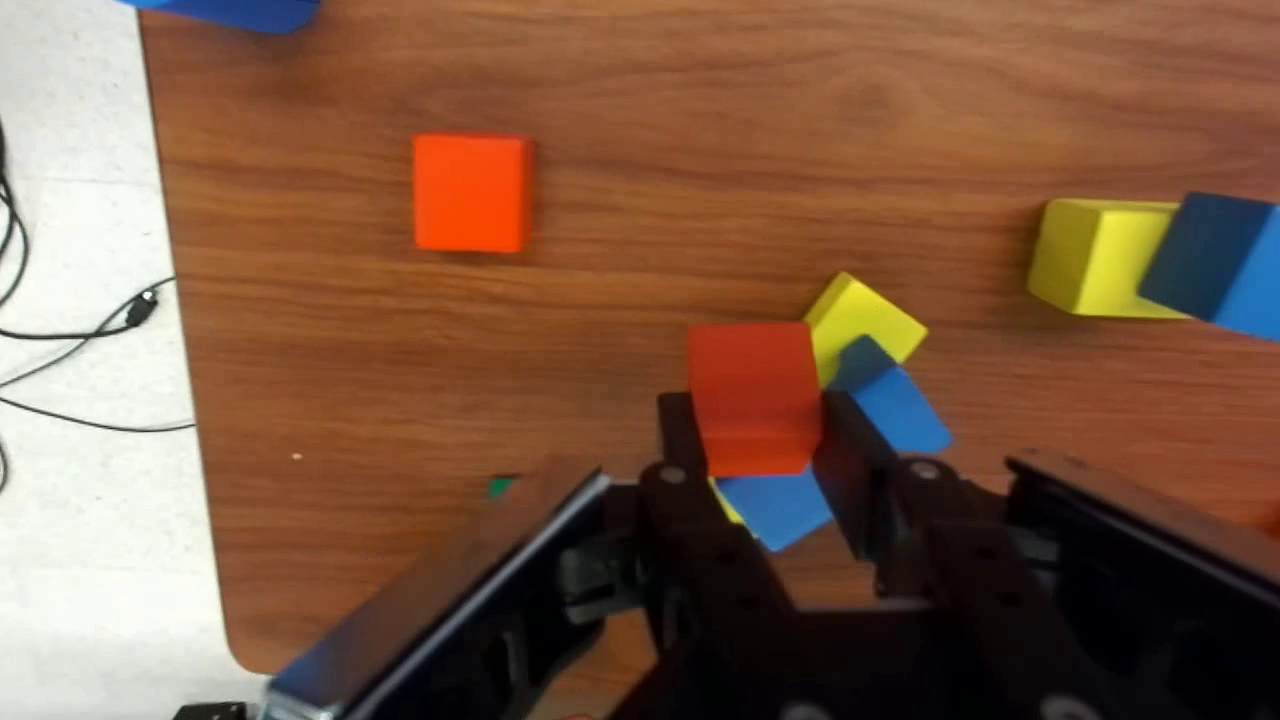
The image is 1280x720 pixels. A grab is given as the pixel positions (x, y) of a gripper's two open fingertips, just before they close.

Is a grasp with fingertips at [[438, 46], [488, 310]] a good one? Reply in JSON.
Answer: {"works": true}

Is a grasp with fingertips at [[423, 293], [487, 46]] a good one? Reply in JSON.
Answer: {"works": true}

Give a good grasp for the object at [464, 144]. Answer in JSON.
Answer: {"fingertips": [[401, 181], [573, 189]]}

